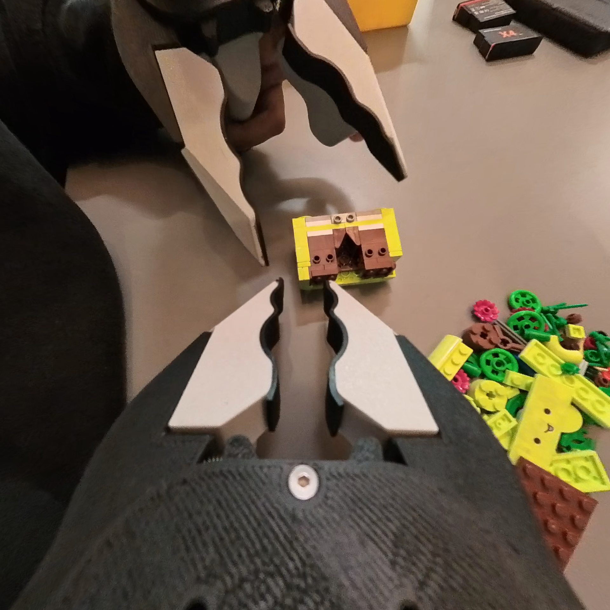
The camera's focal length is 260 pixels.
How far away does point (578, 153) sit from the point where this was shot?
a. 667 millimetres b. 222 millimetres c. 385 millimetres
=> b
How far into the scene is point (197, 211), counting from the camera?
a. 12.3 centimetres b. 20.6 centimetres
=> b
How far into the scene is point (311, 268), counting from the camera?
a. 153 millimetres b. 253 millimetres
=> a
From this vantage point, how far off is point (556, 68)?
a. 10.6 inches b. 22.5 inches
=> a
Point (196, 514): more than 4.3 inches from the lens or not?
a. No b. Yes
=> a
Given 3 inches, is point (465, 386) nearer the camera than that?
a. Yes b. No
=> b
